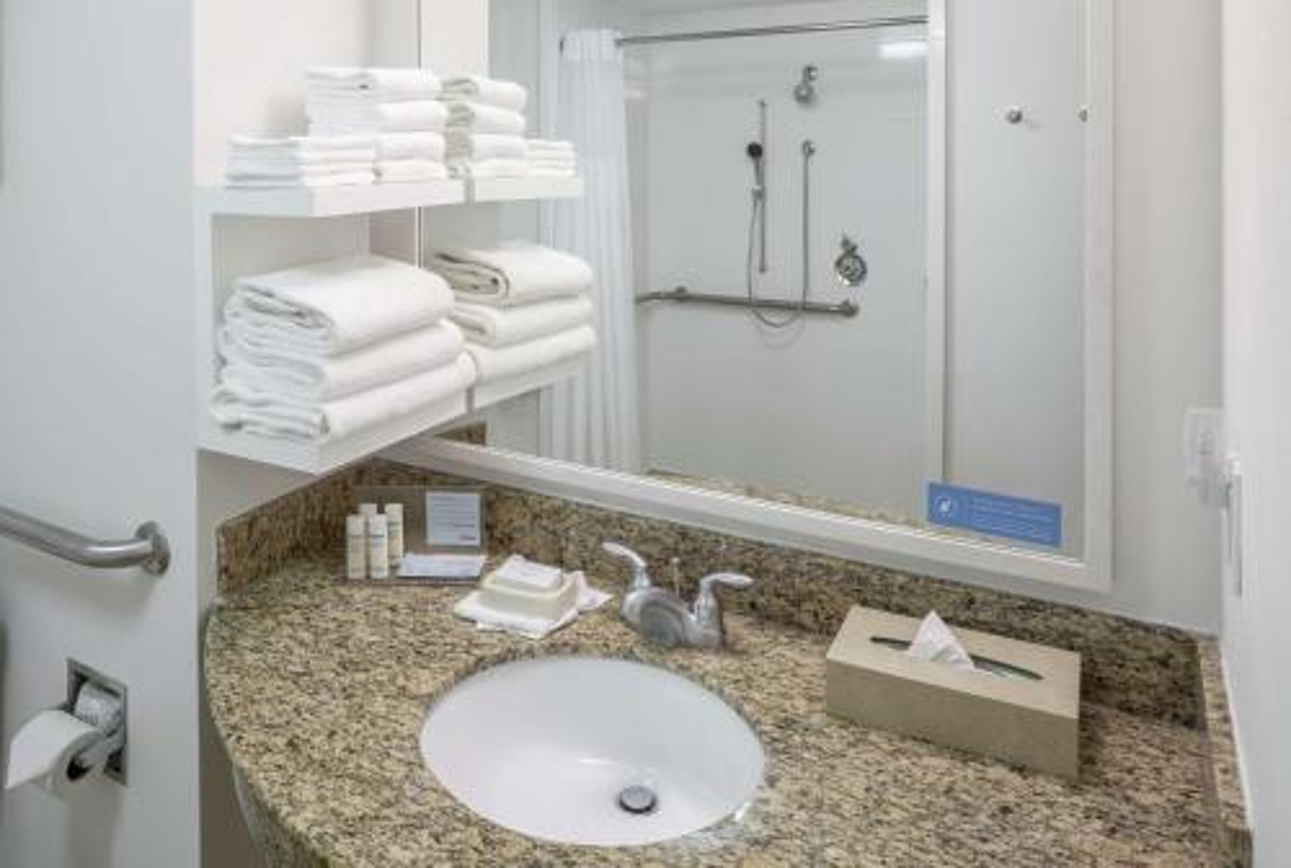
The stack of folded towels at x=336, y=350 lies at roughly 1.61 m from the camera.
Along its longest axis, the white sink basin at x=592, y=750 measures 0.39 m.
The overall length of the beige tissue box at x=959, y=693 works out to 0.27 m.
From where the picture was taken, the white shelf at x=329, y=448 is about 1.65 m away.
